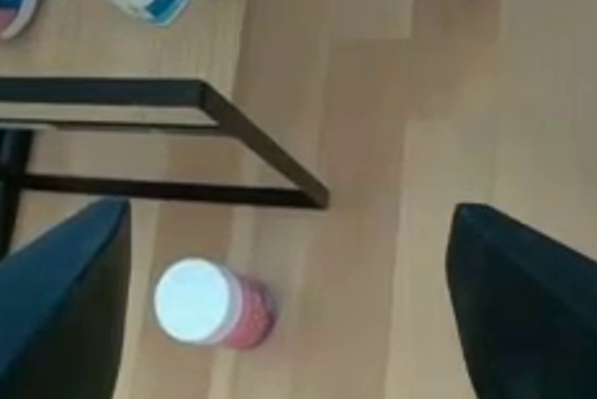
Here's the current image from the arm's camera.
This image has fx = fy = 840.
<question>Do you know how wide the pink bottle is? Use centimeters. A rough figure will do. Digits only.</question>
<answer>4</answer>
<question>What distance is the pink bottle from the camera at? Use centimeters. A rough figure will do. Digits only.</question>
<answer>38</answer>
